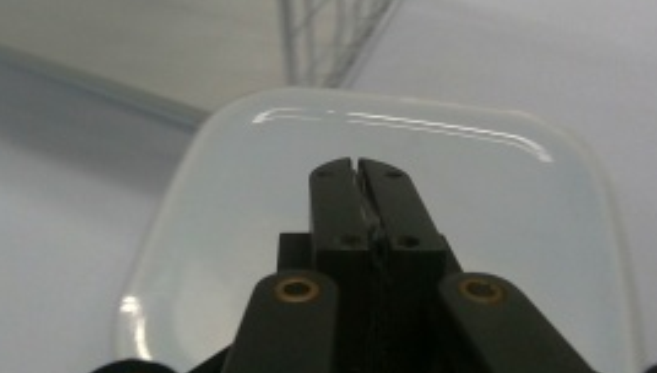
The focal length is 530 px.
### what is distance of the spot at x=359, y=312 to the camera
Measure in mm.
~80 mm

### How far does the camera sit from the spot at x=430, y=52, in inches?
~11 in

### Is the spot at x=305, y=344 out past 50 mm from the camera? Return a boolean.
True

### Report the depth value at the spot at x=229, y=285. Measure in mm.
~208 mm

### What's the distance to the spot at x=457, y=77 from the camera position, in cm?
~28 cm

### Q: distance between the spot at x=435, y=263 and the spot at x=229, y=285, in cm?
~14 cm

